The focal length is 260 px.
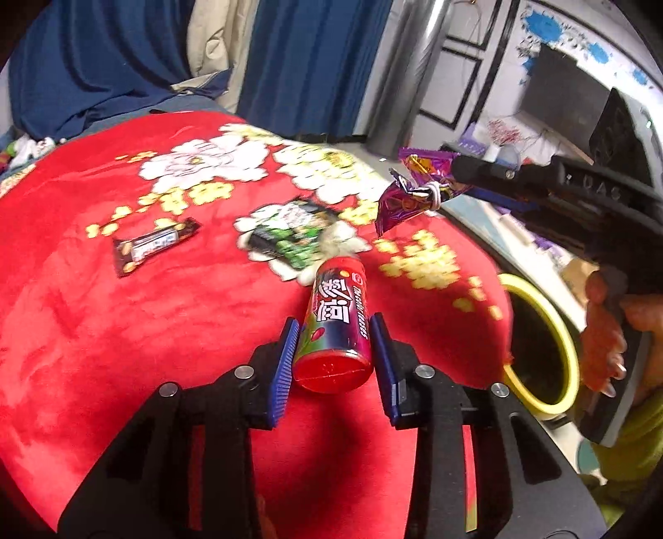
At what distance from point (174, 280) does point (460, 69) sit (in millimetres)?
2605

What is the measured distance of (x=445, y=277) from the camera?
229 mm

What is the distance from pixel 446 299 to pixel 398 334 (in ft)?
0.221

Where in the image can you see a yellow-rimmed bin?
(568, 353)

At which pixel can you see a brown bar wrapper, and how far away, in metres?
(154, 245), 0.160 metres

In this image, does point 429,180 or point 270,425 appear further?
point 429,180

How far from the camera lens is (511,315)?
1.372ft

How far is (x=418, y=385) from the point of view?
0.234 ft

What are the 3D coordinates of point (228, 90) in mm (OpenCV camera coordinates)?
(-627, -1060, 1209)

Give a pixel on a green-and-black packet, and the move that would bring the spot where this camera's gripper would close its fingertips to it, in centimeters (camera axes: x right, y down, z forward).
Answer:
(292,238), offset (-3.1, -5.5, 7.3)

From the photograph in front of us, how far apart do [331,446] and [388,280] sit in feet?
0.454

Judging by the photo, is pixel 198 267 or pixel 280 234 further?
pixel 280 234

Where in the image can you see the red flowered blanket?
(83, 331)

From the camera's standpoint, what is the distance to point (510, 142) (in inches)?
60.43

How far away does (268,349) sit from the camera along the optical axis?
94 millimetres

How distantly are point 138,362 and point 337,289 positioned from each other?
123mm

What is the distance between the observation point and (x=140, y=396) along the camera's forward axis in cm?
9.3

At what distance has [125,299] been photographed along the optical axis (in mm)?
129

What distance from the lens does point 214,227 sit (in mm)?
205

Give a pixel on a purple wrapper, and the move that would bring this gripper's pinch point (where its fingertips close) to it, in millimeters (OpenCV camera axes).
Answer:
[408, 194], offset (46, -76, 12)

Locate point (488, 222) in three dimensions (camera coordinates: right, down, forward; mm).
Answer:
(563, -150, 785)

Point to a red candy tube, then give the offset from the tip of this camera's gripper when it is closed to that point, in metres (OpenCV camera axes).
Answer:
(338, 327), offset (0.003, -0.008, -0.026)

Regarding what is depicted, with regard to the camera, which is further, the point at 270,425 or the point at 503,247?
the point at 503,247
